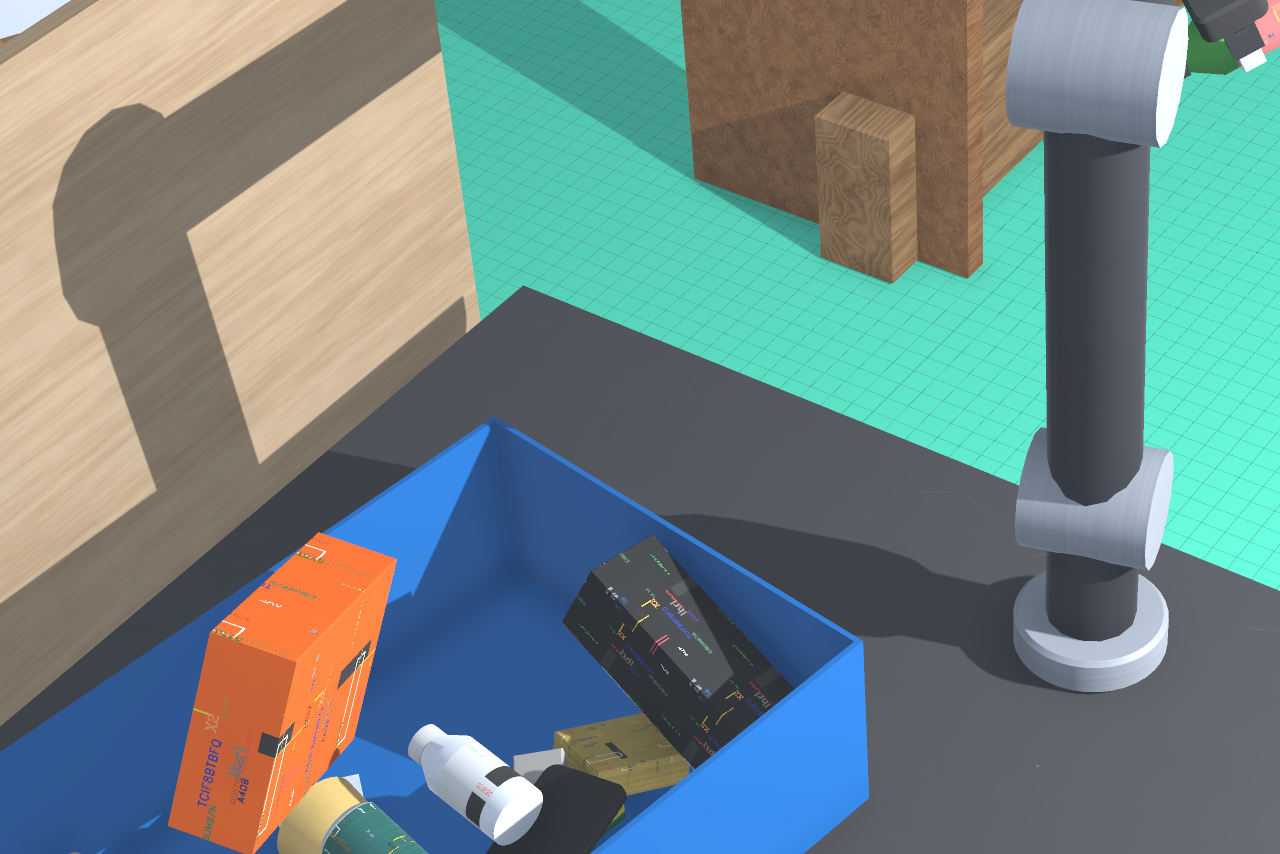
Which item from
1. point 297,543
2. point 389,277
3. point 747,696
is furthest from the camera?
point 389,277

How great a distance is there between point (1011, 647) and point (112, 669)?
2.439ft

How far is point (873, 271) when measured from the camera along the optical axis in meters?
3.72

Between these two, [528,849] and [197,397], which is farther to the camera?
[197,397]

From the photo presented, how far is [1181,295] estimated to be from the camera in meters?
3.65

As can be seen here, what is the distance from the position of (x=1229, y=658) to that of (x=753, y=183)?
1688 millimetres

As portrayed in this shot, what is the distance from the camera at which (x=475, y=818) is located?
2.06 metres

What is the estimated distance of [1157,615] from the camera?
7.461 feet

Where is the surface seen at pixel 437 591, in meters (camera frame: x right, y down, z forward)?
(-0.167, 0.136, 2.354)

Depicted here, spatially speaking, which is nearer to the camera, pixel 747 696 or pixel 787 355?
pixel 747 696

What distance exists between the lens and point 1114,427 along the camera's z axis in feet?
6.91

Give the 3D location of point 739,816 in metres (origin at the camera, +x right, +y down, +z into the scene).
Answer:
(0.072, 0.283, 2.066)

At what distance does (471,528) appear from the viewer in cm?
235.1

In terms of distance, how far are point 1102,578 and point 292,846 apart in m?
0.66

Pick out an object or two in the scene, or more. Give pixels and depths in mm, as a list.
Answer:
- box (280, 692): 1961 mm

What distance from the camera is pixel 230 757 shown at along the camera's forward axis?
1986 mm

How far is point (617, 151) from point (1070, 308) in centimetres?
201.7

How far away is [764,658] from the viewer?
216.2 centimetres
